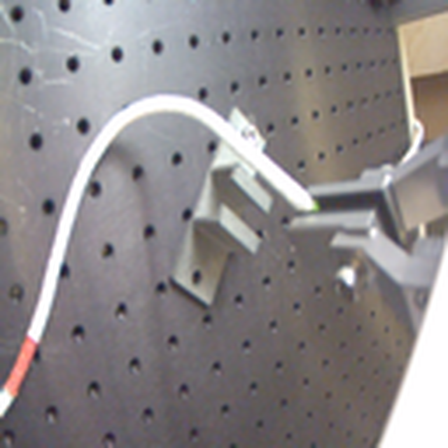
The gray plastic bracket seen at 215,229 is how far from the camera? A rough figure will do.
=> roughly 8 inches
